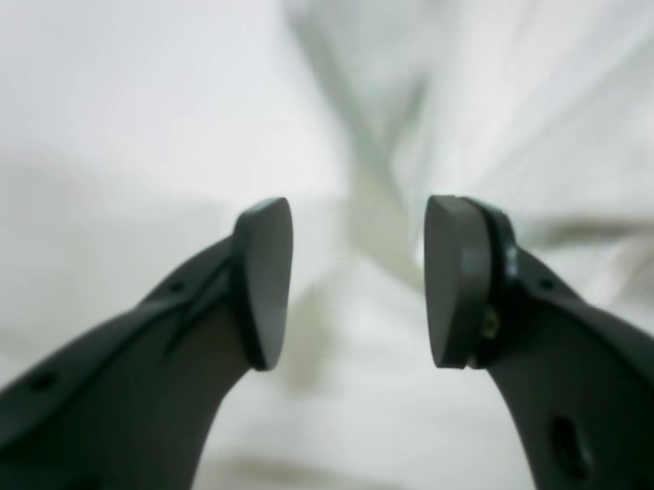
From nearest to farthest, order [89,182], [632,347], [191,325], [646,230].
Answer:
[632,347], [191,325], [646,230], [89,182]

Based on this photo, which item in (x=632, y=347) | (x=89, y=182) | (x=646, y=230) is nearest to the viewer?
(x=632, y=347)

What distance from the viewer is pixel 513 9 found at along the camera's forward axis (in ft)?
0.438

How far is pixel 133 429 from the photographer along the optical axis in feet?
0.220

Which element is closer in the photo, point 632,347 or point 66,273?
point 632,347

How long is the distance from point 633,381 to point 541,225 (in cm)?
10.6

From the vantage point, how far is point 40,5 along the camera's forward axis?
0.634 feet

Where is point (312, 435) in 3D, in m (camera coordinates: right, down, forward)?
(-0.006, 0.096, 0.203)

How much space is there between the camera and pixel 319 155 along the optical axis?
16.8cm

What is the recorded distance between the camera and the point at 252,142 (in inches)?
6.89

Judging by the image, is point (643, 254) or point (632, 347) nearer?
point (632, 347)

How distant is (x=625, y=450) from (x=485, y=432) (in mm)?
136

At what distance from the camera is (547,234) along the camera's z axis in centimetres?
14.7

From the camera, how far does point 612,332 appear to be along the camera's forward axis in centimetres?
6.1

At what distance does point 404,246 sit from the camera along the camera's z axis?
166mm

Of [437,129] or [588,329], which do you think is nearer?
[588,329]

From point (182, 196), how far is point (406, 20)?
0.399ft

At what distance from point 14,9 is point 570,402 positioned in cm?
26.6

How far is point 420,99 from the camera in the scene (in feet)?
0.493

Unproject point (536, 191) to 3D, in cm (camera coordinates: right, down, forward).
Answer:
(8.0, -2.0, 14.6)

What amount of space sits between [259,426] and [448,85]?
0.186m

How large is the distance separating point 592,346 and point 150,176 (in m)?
0.189

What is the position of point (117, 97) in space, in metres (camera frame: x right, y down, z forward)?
(-0.094, -0.067, 0.192)
